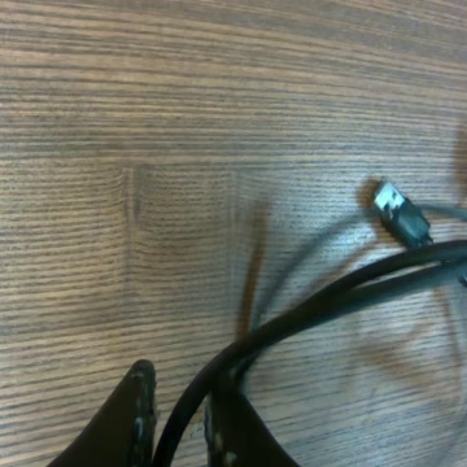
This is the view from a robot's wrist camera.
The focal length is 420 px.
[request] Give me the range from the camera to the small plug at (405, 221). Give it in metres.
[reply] 0.170
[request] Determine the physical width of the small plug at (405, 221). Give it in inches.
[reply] 0.6
